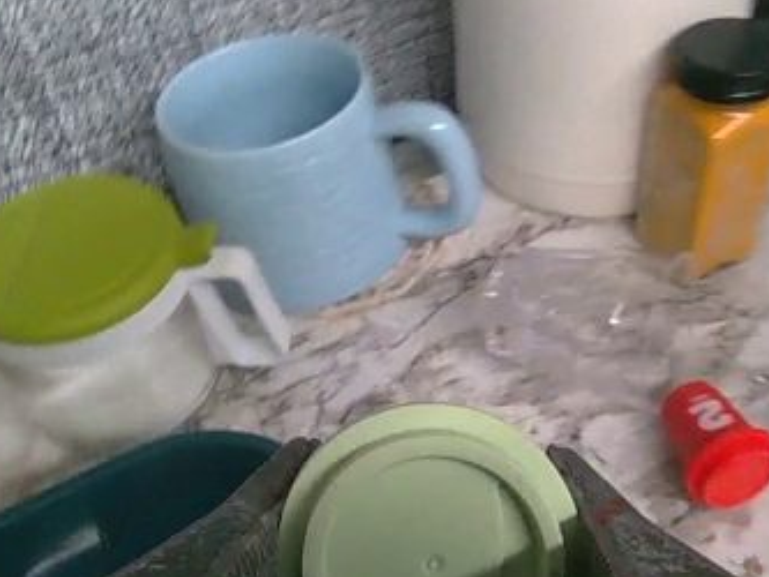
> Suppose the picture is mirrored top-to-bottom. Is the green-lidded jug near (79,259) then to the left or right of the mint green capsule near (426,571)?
left
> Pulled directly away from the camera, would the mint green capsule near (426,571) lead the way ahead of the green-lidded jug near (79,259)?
no
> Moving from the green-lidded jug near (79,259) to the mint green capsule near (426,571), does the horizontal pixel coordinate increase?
yes
